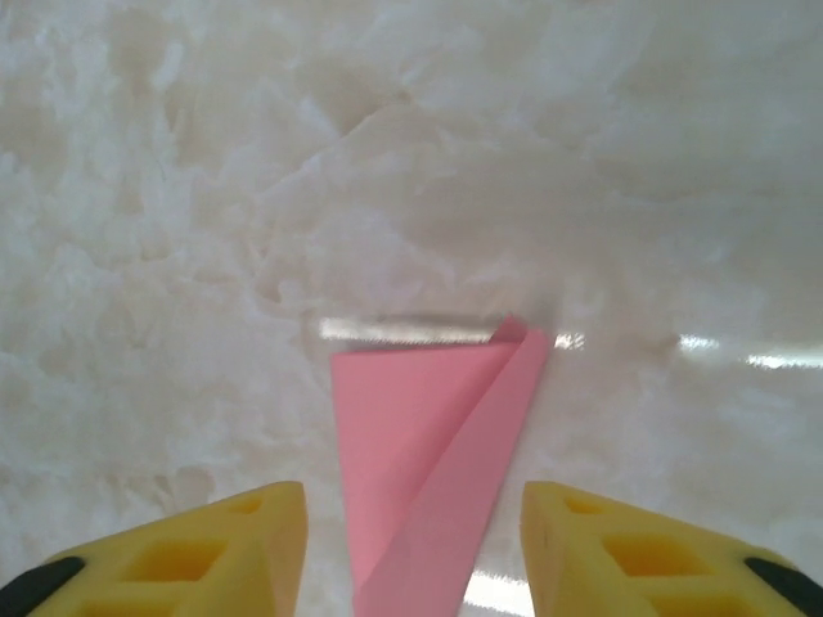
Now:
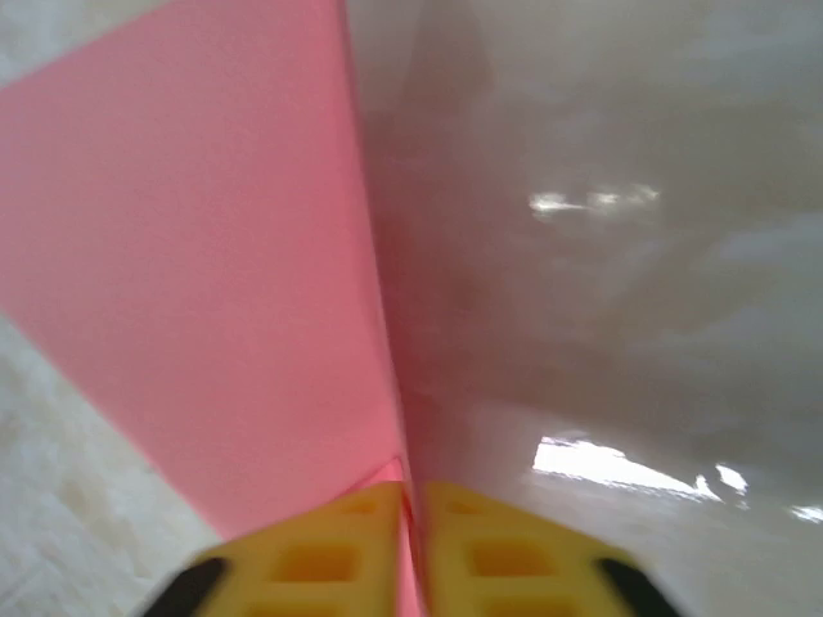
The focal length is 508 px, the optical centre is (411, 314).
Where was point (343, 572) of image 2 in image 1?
on the gripper
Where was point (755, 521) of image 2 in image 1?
out of view
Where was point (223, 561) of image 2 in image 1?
on the gripper
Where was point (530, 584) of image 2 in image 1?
on the gripper
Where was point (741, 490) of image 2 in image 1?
out of view
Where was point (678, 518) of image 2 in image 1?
out of view
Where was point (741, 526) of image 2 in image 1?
out of view
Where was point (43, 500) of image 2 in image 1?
out of view
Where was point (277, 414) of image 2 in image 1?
out of view
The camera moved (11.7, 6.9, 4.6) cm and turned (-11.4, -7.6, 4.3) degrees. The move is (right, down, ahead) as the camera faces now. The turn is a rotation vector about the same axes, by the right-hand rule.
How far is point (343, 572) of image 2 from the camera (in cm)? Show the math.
Same point in image 1: it moves with the camera, so can't triangulate
Estimated depth ≈ 7.0 cm
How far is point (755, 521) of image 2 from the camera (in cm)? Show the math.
Same point in image 1: out of view, so can't triangulate
Estimated depth ≈ 9.5 cm
